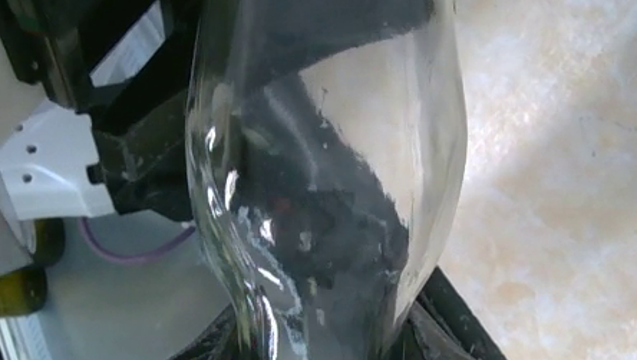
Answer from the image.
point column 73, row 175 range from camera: 38.2 centimetres
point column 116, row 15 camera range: 16.5 centimetres
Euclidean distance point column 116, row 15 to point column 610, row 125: 26.8 centimetres
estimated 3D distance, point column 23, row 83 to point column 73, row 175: 23.3 centimetres
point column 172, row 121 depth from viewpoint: 18.5 centimetres
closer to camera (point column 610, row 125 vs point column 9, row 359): Point column 610, row 125
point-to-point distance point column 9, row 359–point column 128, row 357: 30.3 centimetres
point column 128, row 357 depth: 64.6 centimetres
